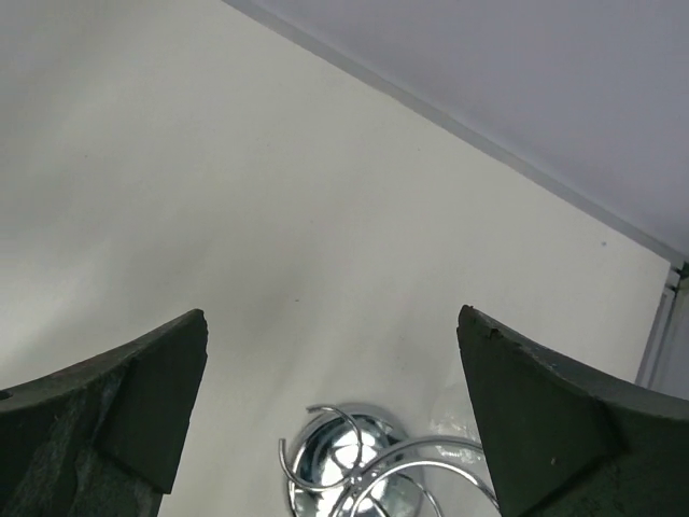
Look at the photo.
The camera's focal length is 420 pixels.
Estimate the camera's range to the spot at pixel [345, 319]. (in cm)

Approximately 49.1 cm.

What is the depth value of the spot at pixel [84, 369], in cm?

Approximately 9.1 cm.

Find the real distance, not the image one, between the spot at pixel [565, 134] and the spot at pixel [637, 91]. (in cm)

Approximately 9.6 cm.

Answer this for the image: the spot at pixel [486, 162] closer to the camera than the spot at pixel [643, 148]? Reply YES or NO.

NO.

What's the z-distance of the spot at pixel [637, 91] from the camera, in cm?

Approximately 44.7 cm.

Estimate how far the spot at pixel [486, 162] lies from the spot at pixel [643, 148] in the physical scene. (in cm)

Approximately 18.1 cm.

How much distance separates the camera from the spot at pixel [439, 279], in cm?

Approximately 52.2 cm.

